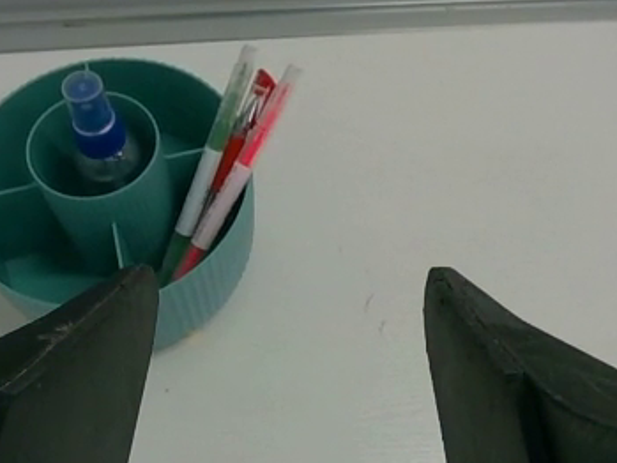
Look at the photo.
- the blue-capped bottle at (92, 124) forward distance from tips along the approach axis: 13.7 centimeters.
- fingertips to the back wall rail at (363, 16) along approach axis: 38.7 centimeters.
- the teal tub at (36, 276) fingertip range: 28.4 centimeters.
- the blue-capped bottle at (92, 124) lateral offset from the gripper axis: Left by 9.1 centimeters.
- the back wall rail at (363, 16) left/right of gripper: Right.
